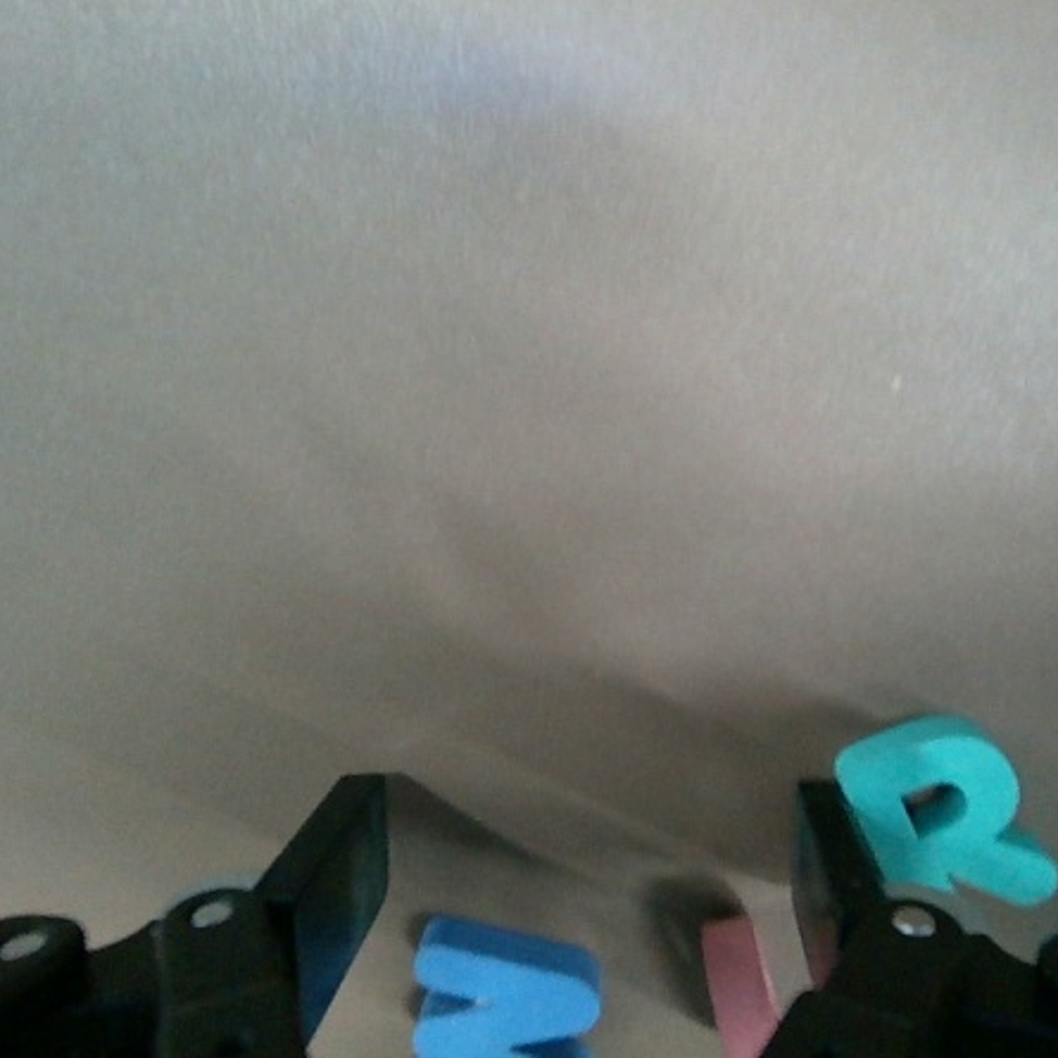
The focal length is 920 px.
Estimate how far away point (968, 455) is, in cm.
13.7
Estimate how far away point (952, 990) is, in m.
0.100
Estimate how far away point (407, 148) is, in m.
0.129
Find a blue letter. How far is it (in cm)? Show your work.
Location: (502, 994)
Opposite edges: (422, 986), (600, 986)
Apparent size = 600 - 422 = 178 px
Physical size ≈ 2.9 cm
Depth = focal length * physical size / apparent size = 920 * 2.9 / 178 = 15.0 cm
